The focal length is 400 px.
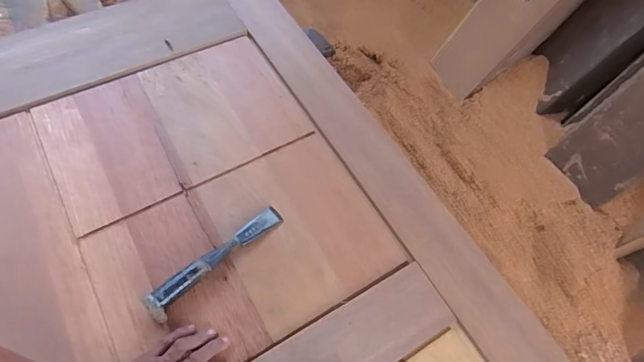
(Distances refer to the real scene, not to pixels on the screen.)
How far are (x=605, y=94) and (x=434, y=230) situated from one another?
0.344m

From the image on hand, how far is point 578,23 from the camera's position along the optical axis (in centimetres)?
67.1

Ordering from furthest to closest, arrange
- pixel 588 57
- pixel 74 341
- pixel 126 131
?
pixel 126 131 > pixel 588 57 > pixel 74 341

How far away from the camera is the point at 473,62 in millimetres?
785

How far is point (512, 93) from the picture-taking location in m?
0.749

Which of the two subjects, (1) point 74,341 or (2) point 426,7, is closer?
(1) point 74,341

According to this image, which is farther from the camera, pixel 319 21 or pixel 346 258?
pixel 319 21

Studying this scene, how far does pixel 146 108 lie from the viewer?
752mm

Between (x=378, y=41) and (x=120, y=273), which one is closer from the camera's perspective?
(x=120, y=273)

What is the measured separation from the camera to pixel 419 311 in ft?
1.983

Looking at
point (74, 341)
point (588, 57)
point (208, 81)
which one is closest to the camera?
point (74, 341)

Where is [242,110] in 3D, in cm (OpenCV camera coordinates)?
(-15.3, -13.7, 77.7)

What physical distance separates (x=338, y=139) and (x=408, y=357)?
1.276ft

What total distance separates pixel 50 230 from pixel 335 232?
0.452m

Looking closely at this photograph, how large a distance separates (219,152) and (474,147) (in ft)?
1.574

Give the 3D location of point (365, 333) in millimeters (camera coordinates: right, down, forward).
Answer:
(64, 221, 585)

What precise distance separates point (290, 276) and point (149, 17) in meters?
0.640

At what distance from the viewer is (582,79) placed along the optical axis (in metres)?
0.668

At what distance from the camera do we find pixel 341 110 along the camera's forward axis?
2.598ft

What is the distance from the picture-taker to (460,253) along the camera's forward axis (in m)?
0.656

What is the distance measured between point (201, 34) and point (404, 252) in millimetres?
612

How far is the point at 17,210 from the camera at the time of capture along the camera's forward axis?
654 millimetres

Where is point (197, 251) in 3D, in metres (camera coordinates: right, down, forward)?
(-0.197, 0.112, 0.639)
